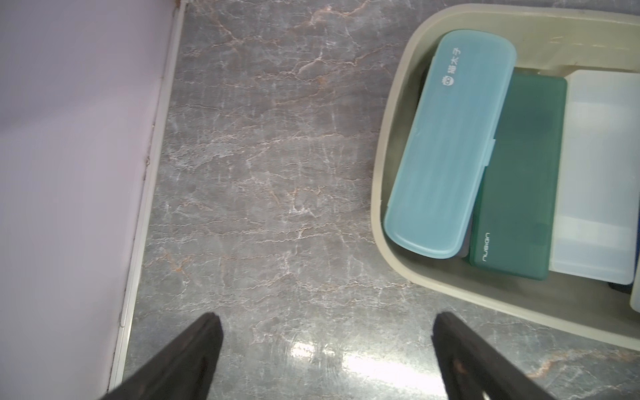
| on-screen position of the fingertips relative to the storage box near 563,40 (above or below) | Below. |
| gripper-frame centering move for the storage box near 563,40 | 9 inches to the right, 5 inches up. |
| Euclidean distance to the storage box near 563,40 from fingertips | 13 inches. |
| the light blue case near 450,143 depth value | 9 inches. |
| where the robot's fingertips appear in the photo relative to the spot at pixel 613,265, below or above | Below. |
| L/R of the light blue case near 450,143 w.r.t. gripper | Right. |
